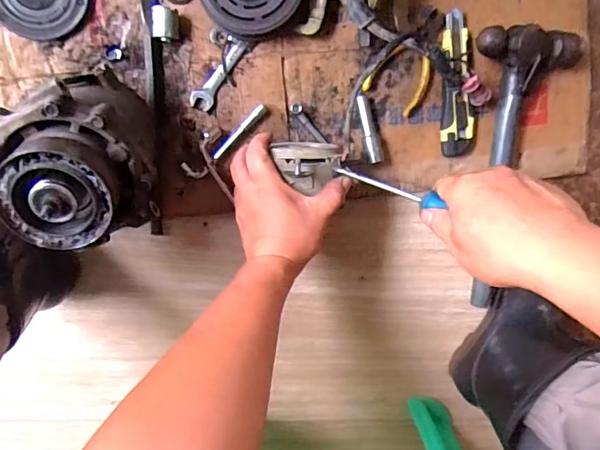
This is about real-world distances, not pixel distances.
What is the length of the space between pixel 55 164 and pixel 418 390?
514mm

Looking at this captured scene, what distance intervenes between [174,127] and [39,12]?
0.619 ft

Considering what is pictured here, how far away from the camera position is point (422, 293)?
0.610 metres

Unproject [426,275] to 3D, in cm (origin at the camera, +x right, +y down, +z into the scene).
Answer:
(16.3, 6.5, 60.6)

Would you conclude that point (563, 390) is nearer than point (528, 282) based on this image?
No

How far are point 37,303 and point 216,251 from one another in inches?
8.04

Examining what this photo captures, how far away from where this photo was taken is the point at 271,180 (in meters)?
0.452

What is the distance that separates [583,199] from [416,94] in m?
0.261

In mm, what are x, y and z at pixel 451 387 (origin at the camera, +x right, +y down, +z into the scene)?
(204, 219, 634)

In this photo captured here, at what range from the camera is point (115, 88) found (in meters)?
0.474

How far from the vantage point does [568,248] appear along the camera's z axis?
0.272 m

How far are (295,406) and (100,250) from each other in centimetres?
31.4

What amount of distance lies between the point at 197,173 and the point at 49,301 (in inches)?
8.26

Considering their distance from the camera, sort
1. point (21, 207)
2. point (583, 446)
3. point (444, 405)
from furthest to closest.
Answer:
point (444, 405) → point (583, 446) → point (21, 207)

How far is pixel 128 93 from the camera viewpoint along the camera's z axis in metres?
0.498

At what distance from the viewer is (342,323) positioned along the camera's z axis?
1.973 feet

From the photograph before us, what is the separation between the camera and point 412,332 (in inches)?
24.32

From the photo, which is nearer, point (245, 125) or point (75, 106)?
point (75, 106)

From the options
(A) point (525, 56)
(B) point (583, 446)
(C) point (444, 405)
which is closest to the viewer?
(B) point (583, 446)

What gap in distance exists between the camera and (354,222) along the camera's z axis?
58.6cm

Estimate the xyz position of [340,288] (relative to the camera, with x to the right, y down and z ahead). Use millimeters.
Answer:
(51, 80, 596)

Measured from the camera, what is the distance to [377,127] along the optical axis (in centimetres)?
56.5

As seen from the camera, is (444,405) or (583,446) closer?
(583,446)
